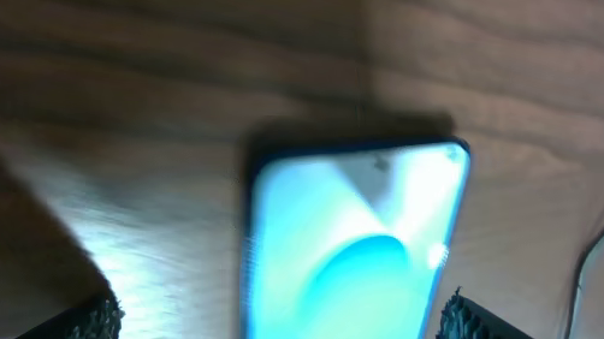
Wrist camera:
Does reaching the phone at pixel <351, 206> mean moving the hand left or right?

Right.

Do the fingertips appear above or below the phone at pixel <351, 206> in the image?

Below.

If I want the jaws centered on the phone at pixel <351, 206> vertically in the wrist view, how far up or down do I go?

1.8 centimetres up.

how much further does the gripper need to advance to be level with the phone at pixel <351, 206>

2.3 centimetres.

